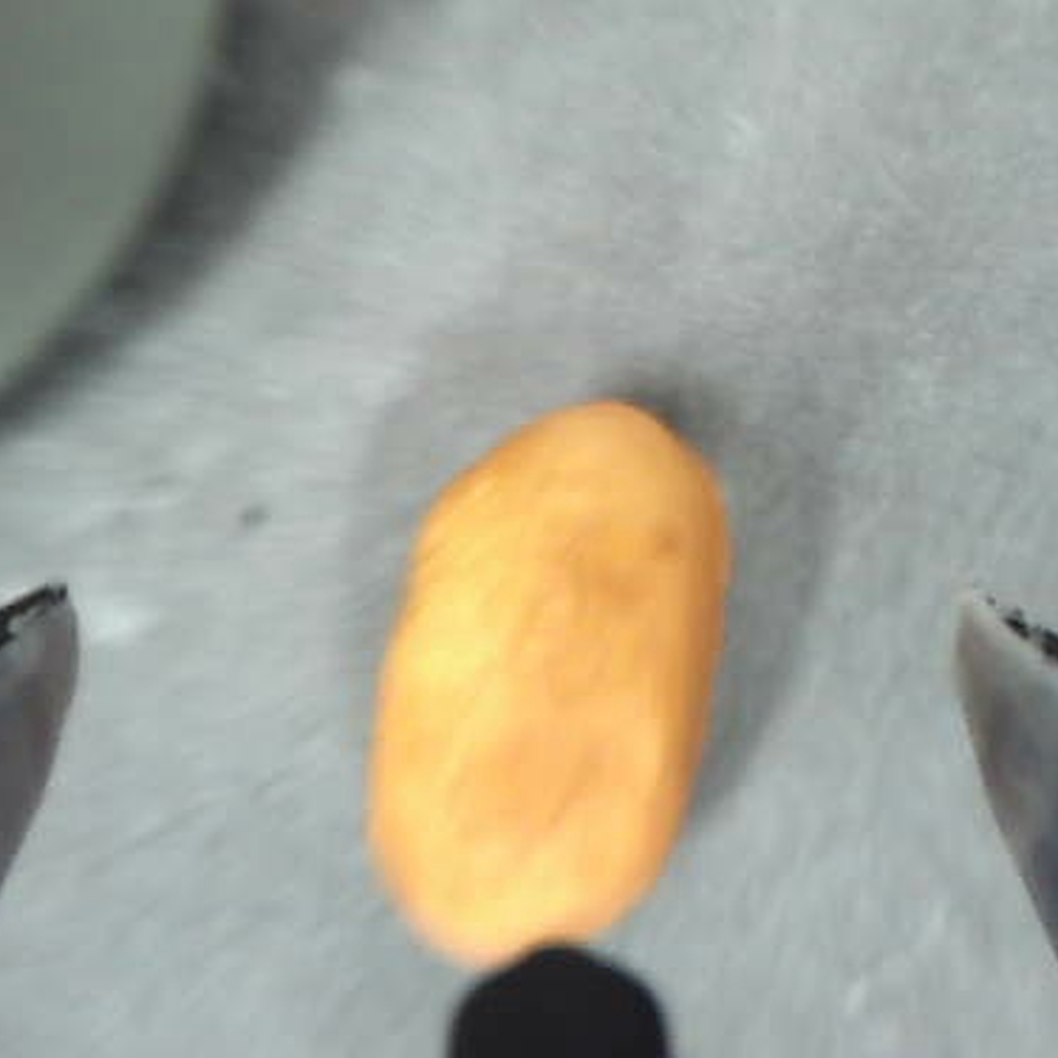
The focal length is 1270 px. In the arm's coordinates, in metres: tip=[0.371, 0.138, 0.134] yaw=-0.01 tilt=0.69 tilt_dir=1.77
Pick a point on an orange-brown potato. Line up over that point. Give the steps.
Orange-brown potato: pixel (541, 705)
Spot straight below the gripper: (608, 667)
Offset right in the image ≈ -0.010 m
Offset up in the image ≈ -0.006 m
Image right, in the arm's axes = (cos(yaw), sin(yaw)) = (cos(-0.01), sin(-0.01)) = (1.000, -0.010)
Image up, in the arm's axes = (-sin(yaw), cos(yaw)) = (0.010, 1.000)
Move = offset right × image right + offset up × image up = -0.010 × (1.000, -0.010) + (-0.006) × (0.010, 1.000) = (-0.010, -0.006) m
Target = tip + move = (0.371, 0.138) + (-0.010, -0.006) = (0.361, 0.132) m
Distance to move = √((-0.010)² + (-0.006)²) = 0.012 m
Lined up before the move (within 0.02 m)? 0.012 < 0.02, so yes
